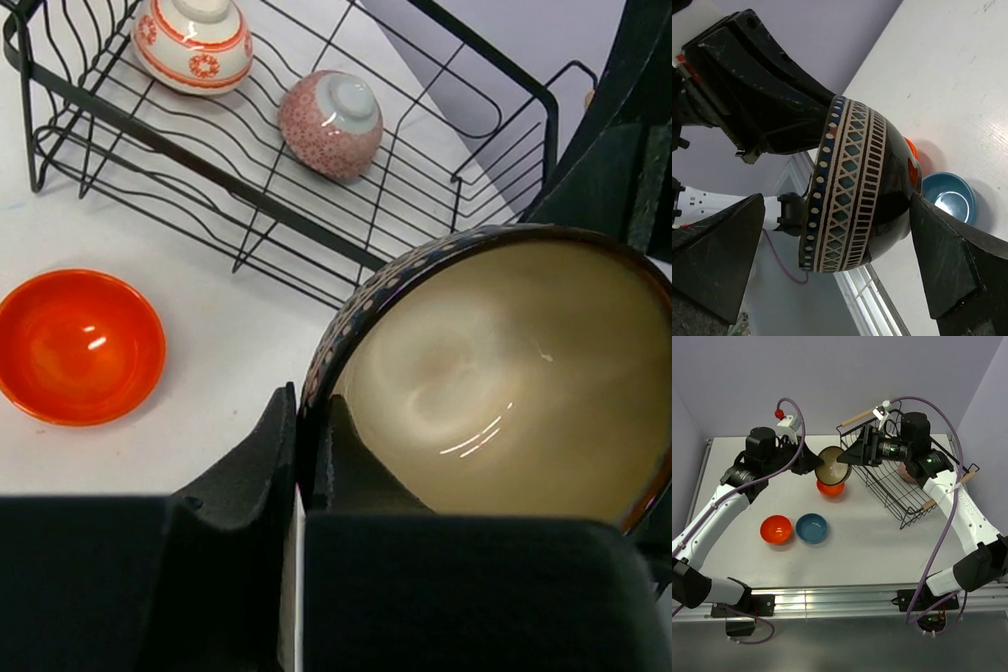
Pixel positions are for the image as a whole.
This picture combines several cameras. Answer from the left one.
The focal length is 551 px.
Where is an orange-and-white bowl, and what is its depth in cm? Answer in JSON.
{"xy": [192, 41], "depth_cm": 47.7}
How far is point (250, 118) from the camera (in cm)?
56.4
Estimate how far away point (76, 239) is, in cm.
44.7
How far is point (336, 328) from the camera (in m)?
0.133
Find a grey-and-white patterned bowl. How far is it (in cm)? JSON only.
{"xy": [509, 378], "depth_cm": 17.7}
